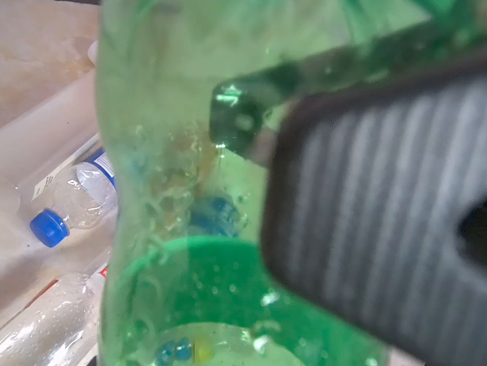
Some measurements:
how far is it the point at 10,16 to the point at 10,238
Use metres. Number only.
0.267
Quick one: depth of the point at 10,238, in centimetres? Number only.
29.3
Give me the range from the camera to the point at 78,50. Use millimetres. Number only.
429
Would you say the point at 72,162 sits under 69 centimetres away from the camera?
yep
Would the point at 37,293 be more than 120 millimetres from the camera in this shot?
yep
